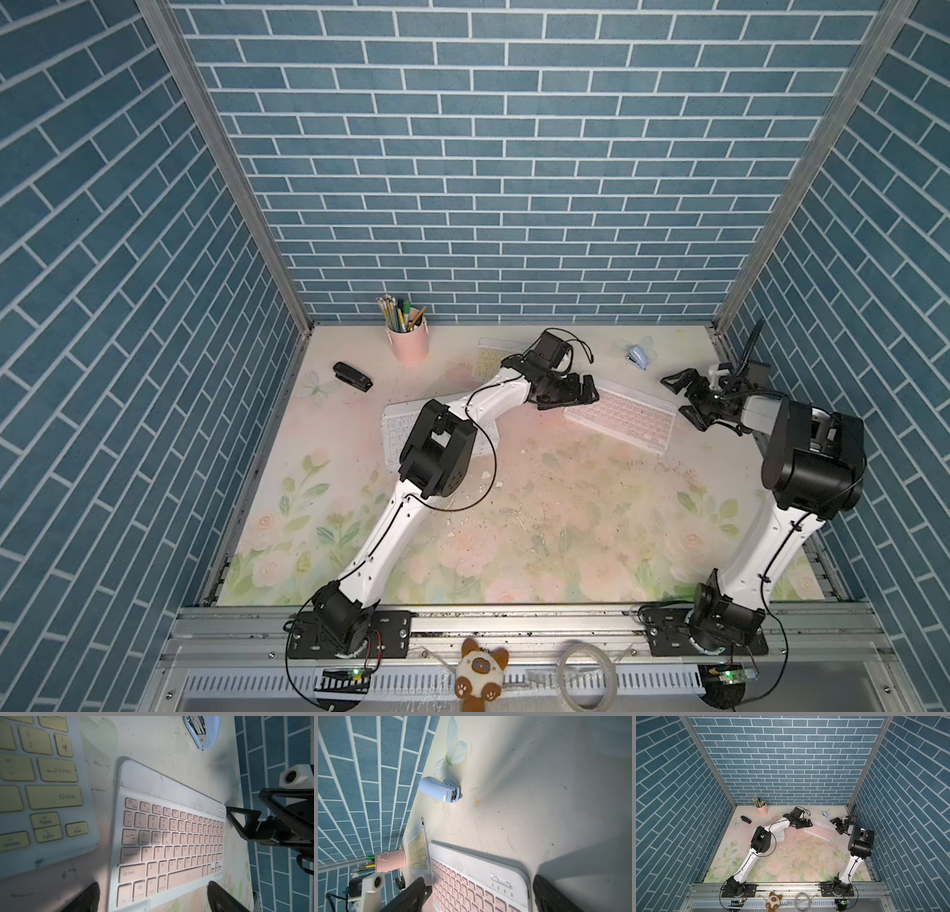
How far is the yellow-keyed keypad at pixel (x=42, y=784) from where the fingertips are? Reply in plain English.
I estimate 10.8 cm.
